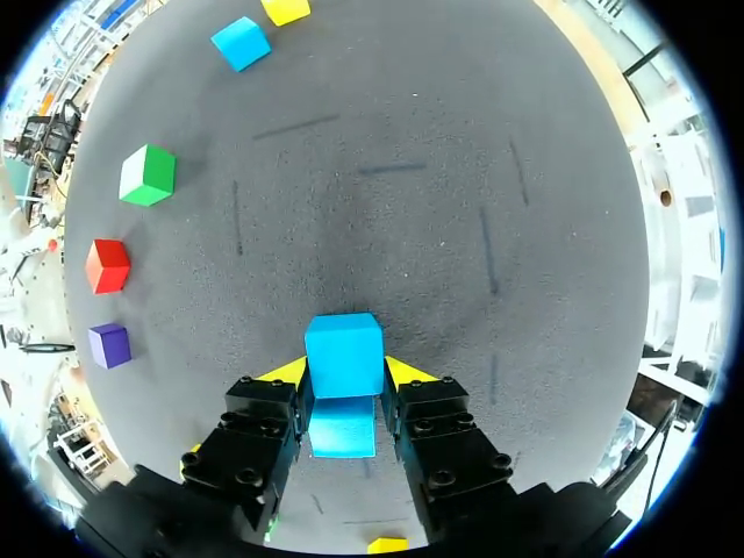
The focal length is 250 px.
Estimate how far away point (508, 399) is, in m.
0.114
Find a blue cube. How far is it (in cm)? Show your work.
Pixel: (342, 343)
Edges: (308, 358), (382, 353)
Apparent size = √((382 − 308)² + (358 − 353)²) = 74 px
Actual size ≈ 2.8 cm
Distance = focal length × actual size ÷ apparent size = 250 × 2.8 ÷ 74 = 9.5 cm
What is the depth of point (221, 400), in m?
0.127
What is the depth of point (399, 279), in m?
0.117
